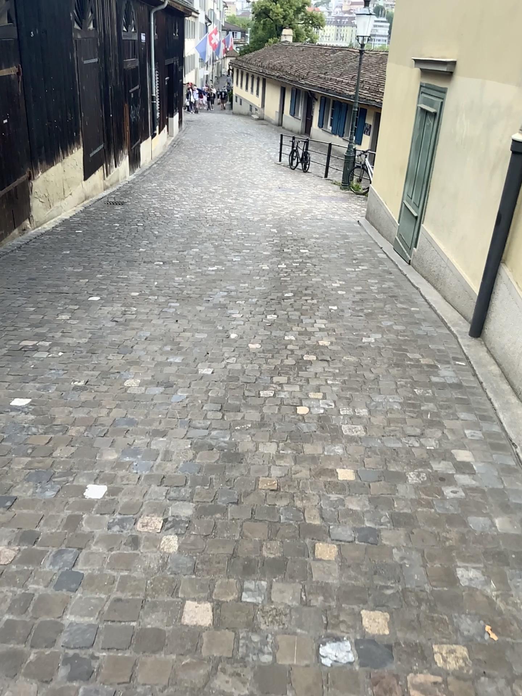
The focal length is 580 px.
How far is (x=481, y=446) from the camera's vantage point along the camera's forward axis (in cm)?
280

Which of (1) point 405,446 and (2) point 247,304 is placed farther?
(2) point 247,304

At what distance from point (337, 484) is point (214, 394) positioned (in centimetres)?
106

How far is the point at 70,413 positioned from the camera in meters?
3.01

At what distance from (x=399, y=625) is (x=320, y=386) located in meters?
1.80

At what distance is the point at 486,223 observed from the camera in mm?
4426

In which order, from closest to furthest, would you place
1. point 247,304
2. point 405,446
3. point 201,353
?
point 405,446 < point 201,353 < point 247,304

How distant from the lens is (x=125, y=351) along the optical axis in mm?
3895

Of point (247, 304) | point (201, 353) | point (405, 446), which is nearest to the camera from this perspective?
point (405, 446)

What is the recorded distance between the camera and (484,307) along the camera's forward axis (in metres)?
4.23

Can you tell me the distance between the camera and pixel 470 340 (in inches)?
167

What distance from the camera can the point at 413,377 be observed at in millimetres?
3602

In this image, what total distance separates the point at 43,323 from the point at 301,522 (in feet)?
9.78

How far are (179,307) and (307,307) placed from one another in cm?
109

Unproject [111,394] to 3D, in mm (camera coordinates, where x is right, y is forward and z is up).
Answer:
(-832, 3242, -302)

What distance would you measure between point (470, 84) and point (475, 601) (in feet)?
14.3

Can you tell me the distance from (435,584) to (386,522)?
34 centimetres

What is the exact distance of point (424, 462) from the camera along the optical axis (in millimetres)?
2648

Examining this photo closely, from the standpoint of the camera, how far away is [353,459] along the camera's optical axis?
267cm

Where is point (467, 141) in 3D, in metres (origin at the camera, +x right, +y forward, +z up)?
(1.74, 4.84, 1.67)

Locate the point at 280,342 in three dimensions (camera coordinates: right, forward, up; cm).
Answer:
(14, 412, -2)
